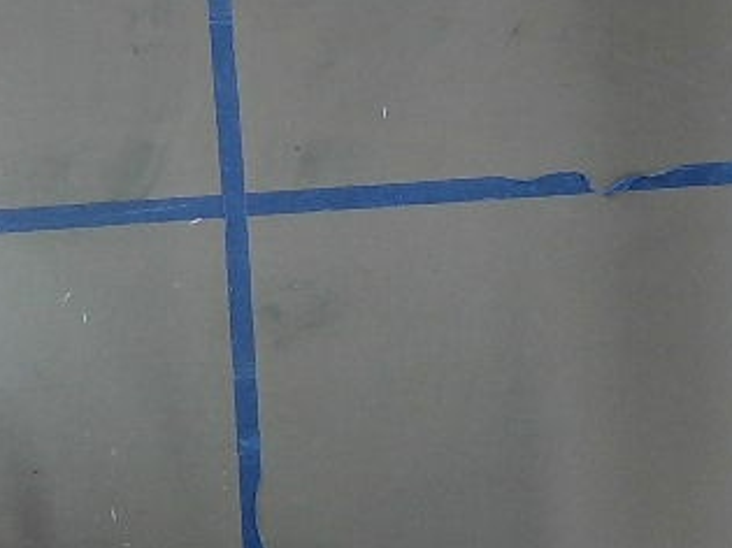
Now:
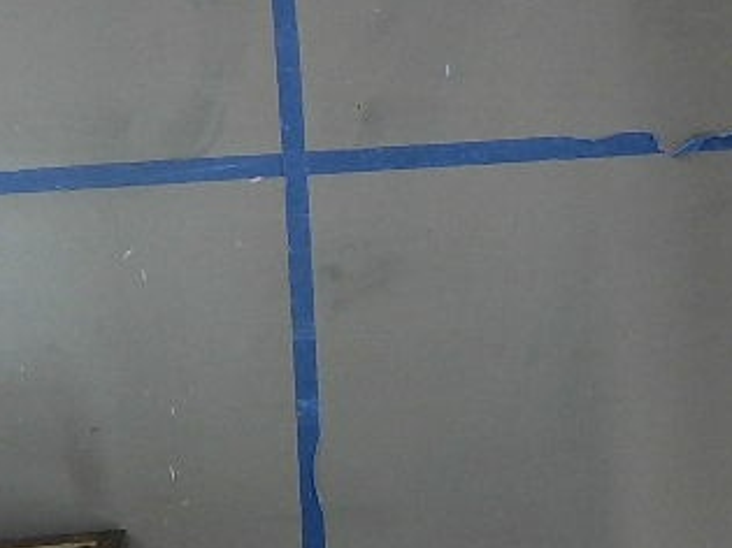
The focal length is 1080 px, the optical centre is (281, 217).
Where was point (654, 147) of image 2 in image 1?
[585, 187]
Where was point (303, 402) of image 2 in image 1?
[244, 441]
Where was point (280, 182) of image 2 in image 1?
[219, 223]
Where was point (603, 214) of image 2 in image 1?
[537, 253]
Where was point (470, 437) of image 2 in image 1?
[410, 474]
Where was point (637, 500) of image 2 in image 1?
[575, 533]
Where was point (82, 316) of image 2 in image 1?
[22, 359]
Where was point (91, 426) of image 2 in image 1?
[32, 469]
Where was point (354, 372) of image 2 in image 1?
[295, 411]
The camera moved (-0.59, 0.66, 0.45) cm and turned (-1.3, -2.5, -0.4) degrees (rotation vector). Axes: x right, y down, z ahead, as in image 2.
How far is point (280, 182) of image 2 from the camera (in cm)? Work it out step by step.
Same point in image 1: (219, 223)
Lens distortion: small
Corrected for the turn = (219, 223) rotated by (1.3, 2.5, 0.4) degrees = (266, 198)
Disparity in y = 198 - 182 = 16 px
Pixels from centre = 198 - 217 = -19 px
Depth = (focal length * move down - pixels from centre * move ahead) / disparity = (1080 * 0.66 - (-19) * 0.45) / 16 = (712.8 - (-8.55)) / 16 = 721.35 / 16 = 45.1 cm
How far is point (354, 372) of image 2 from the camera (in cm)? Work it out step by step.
Same point in image 1: (295, 411)
Lens distortion: small
Corrected for the turn = (295, 411) rotated by (1.3, 2.5, 0.4) degrees = (341, 386)
Disparity in y = 386 - 372 = 14 px
Pixels from centre = 386 - 217 = 169 px
Depth = (focal length * move down - pixels from centre * move ahead) / disparity = (1080 * 0.66 - 169 * 0.45) / 14 = (712.8 - 76.05) / 14 = 636.75 / 14 = 45.5 cm
